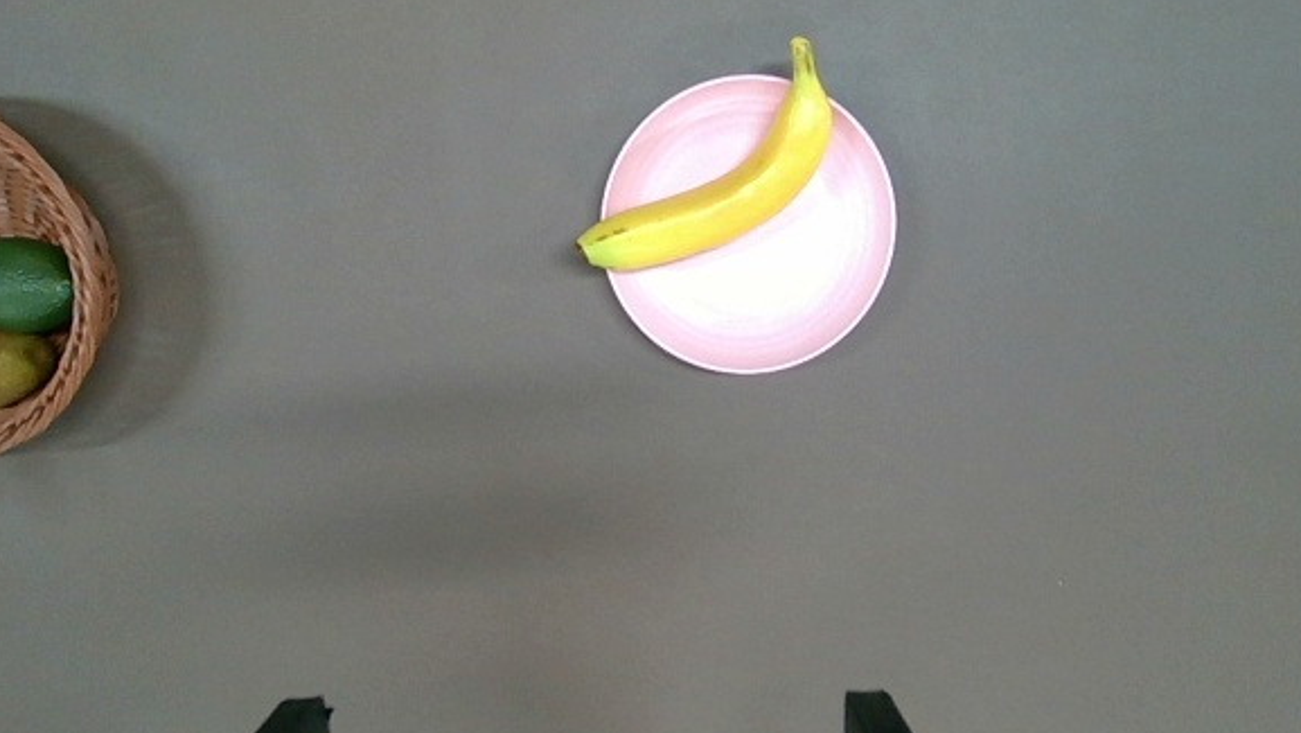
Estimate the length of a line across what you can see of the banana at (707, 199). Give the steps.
Physical size: about 16.4 cm
Edges: (632, 269), (824, 91)
Apparent size = sqrt((824 - 632)^2 + (269 - 91)^2) = 262 px
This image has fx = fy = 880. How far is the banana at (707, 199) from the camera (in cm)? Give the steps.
Depth = focal length * physical size / apparent size = 880 * 16.4 / 262 = 55.1 cm
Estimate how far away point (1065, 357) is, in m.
0.619
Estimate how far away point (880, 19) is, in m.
0.582
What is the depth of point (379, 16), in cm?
58.8
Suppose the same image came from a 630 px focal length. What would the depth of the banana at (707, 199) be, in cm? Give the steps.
Depth = focal length * physical size / apparent size = 630 * 16.4 / 262 = 39.4 cm
